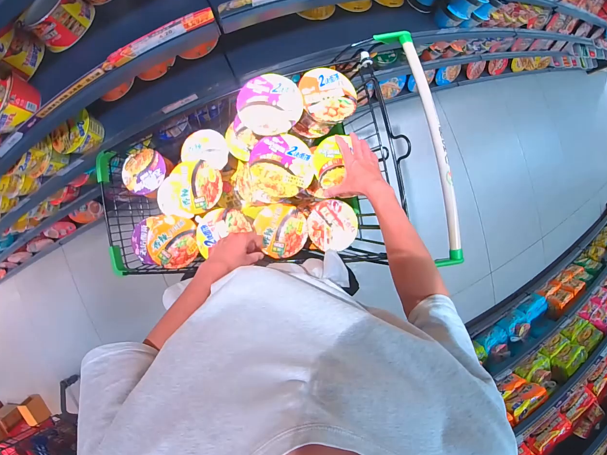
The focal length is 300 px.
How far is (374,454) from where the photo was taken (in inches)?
6.19

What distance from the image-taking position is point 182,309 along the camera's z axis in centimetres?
42.8

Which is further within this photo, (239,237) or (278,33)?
(278,33)

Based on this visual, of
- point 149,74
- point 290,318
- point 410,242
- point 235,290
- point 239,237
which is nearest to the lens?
point 290,318

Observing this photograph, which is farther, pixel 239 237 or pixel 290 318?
pixel 239 237

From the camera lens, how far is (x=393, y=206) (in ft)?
1.638

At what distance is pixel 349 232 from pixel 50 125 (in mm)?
786

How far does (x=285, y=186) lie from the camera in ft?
2.027

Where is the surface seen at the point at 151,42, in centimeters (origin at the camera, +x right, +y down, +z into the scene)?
(-25.5, -33.8, 40.2)

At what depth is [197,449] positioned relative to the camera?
0.550 feet

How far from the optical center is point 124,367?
0.946 feet

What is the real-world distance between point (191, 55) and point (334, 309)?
78.1 centimetres

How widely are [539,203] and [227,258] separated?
7.543 ft

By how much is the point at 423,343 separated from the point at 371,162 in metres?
0.390

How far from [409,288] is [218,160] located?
1.944ft

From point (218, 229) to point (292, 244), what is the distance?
0.608 ft

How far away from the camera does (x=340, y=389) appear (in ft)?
0.753

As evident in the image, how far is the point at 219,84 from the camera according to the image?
71.5 cm

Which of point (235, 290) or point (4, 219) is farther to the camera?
point (4, 219)

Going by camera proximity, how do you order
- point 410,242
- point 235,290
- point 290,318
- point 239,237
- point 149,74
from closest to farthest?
point 290,318
point 235,290
point 410,242
point 239,237
point 149,74

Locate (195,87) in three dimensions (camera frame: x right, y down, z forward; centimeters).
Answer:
(-28.4, -39.4, 71.5)

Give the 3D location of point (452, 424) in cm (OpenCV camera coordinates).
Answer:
(14.2, 17.0, 19.8)

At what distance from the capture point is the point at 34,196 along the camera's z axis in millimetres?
667
